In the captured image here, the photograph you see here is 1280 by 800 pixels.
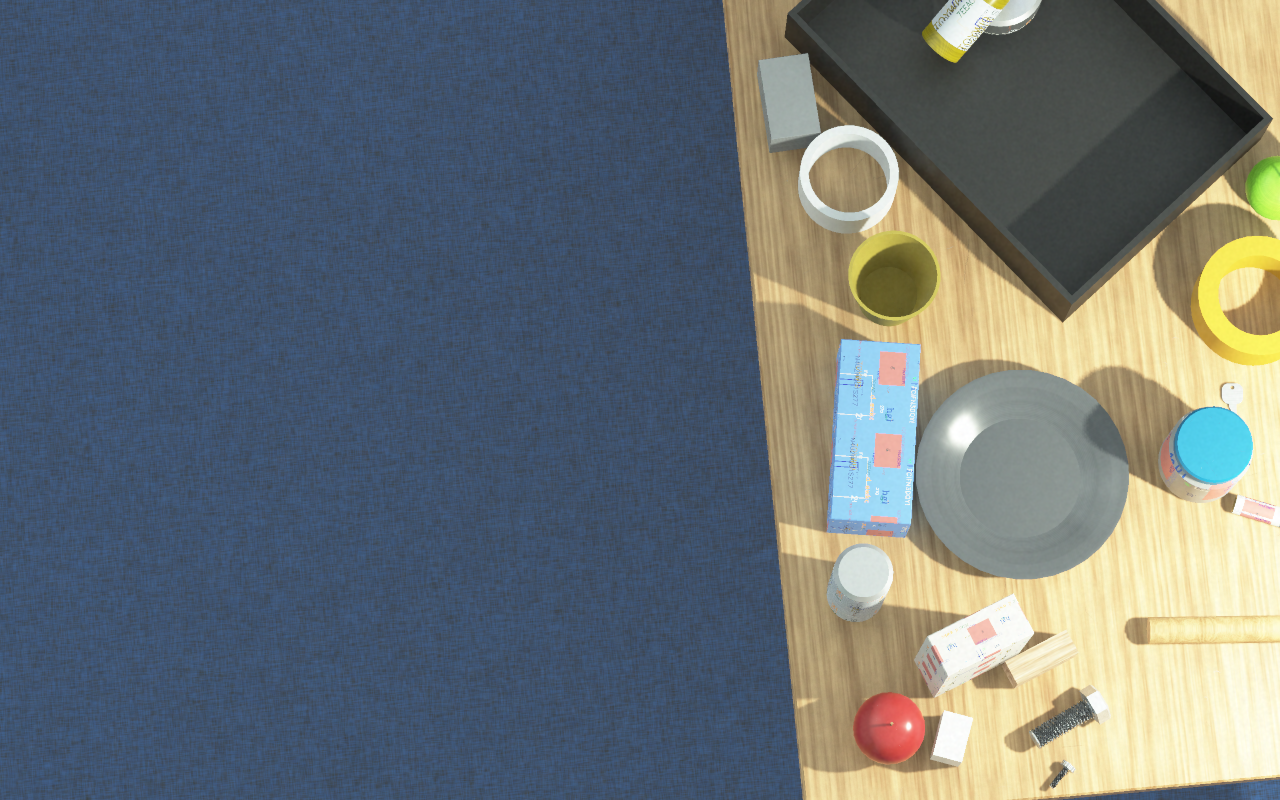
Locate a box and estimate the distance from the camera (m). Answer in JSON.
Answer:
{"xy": [873, 438], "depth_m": 3.360}

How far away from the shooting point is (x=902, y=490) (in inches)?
131.92

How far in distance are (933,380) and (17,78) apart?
1.365m

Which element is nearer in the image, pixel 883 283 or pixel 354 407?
pixel 883 283

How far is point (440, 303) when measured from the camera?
4255mm

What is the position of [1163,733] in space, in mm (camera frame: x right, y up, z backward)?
(479, -305, -3384)

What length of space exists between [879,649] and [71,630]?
1164mm

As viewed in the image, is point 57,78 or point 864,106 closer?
point 864,106

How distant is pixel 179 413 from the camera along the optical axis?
4.230 meters

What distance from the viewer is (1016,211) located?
11.414ft

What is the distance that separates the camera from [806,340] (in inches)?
136.13

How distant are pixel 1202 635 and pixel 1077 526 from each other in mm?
152

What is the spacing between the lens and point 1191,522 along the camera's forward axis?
11.231 ft

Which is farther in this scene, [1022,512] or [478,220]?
[478,220]

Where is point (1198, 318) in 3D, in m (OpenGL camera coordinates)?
(0.519, 0.076, -3.434)

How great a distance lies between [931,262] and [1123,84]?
27.8cm

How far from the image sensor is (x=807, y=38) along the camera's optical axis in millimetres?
3451

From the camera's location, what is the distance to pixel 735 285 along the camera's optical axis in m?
4.259
